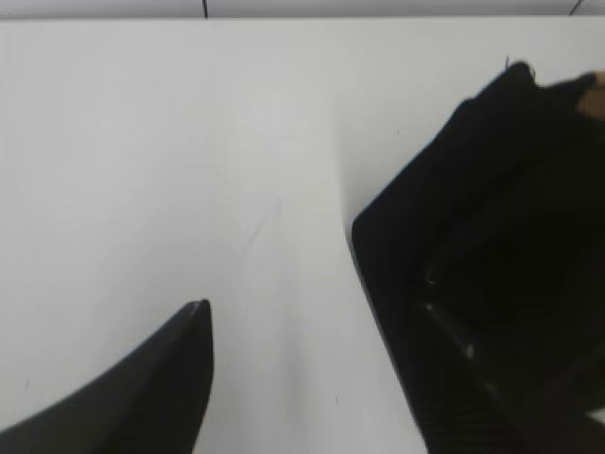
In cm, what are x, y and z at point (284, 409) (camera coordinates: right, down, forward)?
(-1.0, 10.8, 25.6)

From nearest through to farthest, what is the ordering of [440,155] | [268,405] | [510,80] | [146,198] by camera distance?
[510,80], [440,155], [268,405], [146,198]

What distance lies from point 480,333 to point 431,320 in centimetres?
10.4

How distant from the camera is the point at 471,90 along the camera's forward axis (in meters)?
0.372

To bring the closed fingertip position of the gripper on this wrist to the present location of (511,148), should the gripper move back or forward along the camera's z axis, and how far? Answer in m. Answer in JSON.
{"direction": "forward", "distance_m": 0.044}

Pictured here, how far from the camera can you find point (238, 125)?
336 millimetres

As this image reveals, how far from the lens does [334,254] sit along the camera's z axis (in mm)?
298

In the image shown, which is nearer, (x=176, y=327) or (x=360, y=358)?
(x=176, y=327)

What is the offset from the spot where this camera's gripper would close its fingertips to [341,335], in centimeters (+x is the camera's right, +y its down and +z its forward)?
(2.1, 4.2, 15.5)

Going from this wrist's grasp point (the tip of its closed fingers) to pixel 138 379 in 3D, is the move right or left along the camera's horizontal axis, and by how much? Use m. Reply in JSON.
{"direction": "left", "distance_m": 0.031}

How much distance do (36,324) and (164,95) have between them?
6.89 inches

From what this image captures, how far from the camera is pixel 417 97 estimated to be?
36.3cm

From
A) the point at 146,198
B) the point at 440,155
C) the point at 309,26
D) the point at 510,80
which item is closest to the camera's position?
the point at 510,80

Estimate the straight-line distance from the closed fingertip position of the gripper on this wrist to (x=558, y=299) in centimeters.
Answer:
9.3

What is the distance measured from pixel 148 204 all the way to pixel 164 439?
0.230 metres

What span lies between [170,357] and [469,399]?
5.6 cm

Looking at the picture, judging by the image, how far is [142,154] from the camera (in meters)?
0.318

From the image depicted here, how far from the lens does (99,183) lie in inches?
12.02

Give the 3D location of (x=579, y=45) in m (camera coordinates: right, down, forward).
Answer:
(0.242, -0.145, 0.410)

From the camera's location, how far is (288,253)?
296mm

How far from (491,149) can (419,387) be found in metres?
0.097

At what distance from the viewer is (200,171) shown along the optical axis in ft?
1.037

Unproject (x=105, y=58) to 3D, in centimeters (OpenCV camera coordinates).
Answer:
(-14.8, -11.5, 35.3)

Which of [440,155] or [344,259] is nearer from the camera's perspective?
[440,155]

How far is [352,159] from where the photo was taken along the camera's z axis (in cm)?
33.2

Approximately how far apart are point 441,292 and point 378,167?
0.442 ft

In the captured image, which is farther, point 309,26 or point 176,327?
point 309,26
